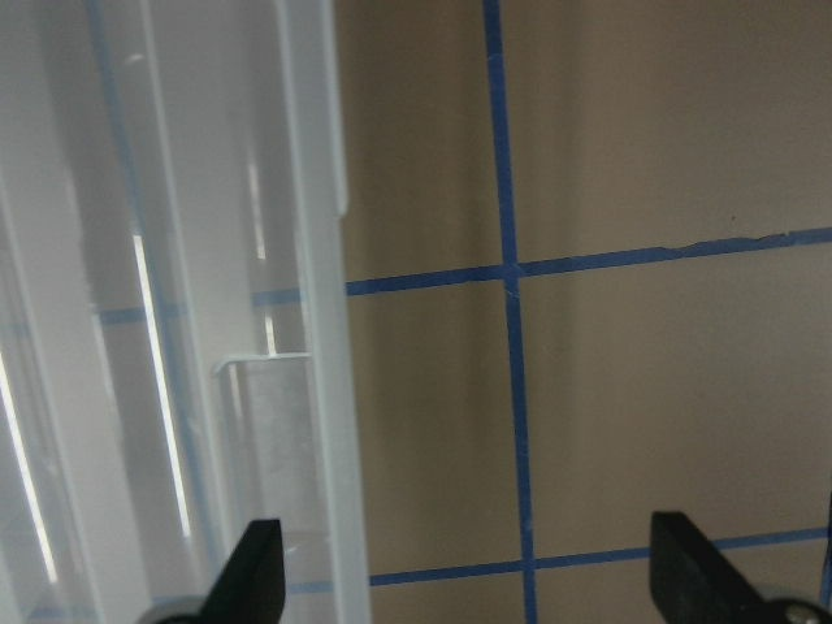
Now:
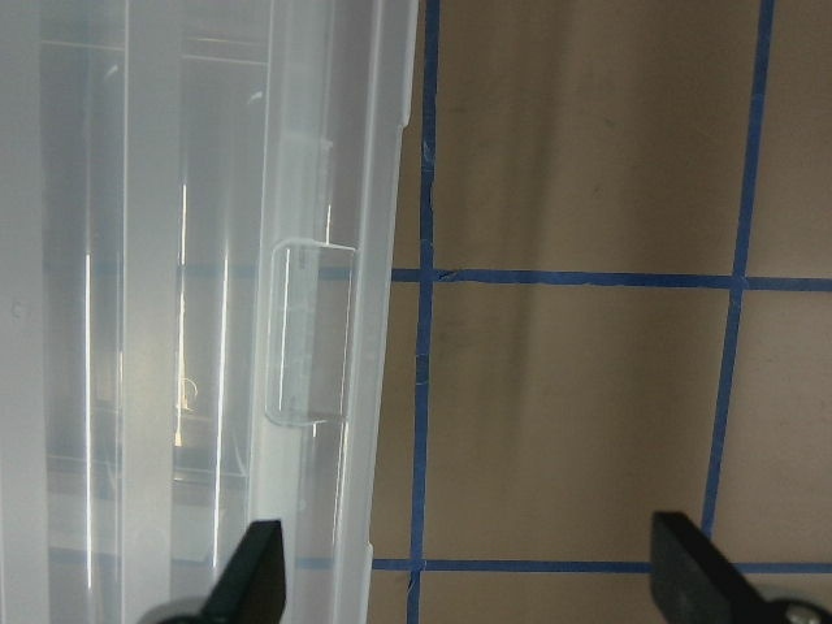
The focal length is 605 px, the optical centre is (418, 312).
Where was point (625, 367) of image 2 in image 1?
[406, 375]
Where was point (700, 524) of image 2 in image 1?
[520, 521]
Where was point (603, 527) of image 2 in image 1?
[419, 535]
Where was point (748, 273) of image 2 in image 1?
[520, 260]
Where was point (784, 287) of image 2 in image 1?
[565, 268]
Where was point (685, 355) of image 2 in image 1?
[468, 355]
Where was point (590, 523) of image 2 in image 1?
[405, 533]
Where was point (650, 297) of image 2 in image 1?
[416, 299]
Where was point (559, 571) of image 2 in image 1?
[383, 582]
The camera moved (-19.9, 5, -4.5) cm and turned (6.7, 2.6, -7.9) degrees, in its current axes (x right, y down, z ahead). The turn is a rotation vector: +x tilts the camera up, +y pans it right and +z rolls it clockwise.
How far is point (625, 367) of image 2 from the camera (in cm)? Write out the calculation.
In image 1: (406, 375)
Lens distortion: small
Without the rotation = (406, 375) rotated by (-6.7, -2.6, 7.9) degrees = (364, 444)
Parallax in x = 364 - 625 = -261 px
Pixels from centre = 364 - 418 = -54 px
Depth = (focal length × move right - pixels from centre × move ahead) / parallax = (605 × (-19.9) - (-54) × (-4.5)) / (-261) = (-12039.5 - 243) / (-261) = -12282.5 / (-261) = 47.1 cm
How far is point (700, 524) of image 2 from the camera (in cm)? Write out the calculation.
In image 1: (520, 521)
Lens distortion: small
Without the rotation = (520, 521) rotated by (-6.7, -2.6, 7.9) degrees = (460, 613)
Parallax in x = 460 - 700 = -240 px
Pixels from centre = 460 - 418 = 42 px
Depth = (focal length × move right - pixels from centre × move ahead) / parallax = (605 × (-19.9) - 42 × (-4.5)) / (-240) = (-12039.5 - (-189)) / (-240) = -11850.5 / (-240) = 49.4 cm
